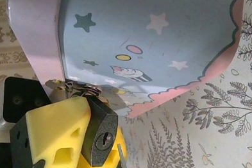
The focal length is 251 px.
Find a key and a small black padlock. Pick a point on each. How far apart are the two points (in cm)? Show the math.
Key: pixel (122, 162), depth ≈ 15.4 cm
Small black padlock: pixel (101, 129), depth ≈ 13.1 cm
Offset across the image ≈ 2.6 cm
Depth offset = 15.4 - 13.1 = 2.3 cm
Total distance = √(offset across the image² + depth offset²) = √(2.6² + 2.3²) = 3.5 cm
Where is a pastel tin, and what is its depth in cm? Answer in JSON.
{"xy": [147, 15], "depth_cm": 8.0}
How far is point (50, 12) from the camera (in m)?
0.078
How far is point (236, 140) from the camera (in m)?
0.159
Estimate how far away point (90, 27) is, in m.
0.083
